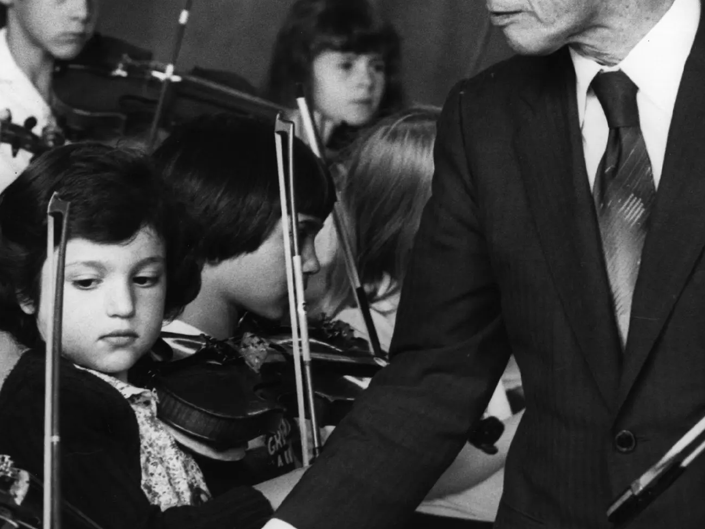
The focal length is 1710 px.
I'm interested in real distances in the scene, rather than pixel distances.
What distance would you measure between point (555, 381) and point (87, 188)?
0.82 meters

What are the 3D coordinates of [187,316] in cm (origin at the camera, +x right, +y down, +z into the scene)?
(-30, 9, 306)

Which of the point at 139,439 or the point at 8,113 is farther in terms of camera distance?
the point at 8,113

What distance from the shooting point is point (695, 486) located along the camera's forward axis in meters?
2.06

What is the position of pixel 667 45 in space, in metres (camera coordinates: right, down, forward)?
(0.40, -0.28, 2.15)

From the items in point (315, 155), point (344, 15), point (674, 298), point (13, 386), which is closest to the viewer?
point (674, 298)

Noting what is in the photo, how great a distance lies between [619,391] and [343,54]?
2.23m

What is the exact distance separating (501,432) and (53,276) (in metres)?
1.19

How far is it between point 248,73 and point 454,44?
67 centimetres

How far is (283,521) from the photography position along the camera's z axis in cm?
220

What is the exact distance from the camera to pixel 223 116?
327cm

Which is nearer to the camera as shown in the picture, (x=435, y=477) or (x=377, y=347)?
(x=435, y=477)

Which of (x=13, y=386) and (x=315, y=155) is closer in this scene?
(x=13, y=386)

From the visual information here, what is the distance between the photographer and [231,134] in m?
3.16

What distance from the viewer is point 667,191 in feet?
6.69

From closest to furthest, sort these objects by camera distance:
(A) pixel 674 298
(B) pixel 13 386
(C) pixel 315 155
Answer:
(A) pixel 674 298 → (B) pixel 13 386 → (C) pixel 315 155

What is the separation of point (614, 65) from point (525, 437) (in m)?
0.49

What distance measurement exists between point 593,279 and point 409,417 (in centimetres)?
32

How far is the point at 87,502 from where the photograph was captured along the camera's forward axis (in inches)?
90.1

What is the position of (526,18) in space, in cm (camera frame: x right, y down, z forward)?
(22, -31, 212)

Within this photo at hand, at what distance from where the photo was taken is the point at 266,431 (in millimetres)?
2778

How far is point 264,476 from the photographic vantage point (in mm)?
2858

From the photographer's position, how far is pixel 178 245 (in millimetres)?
2664
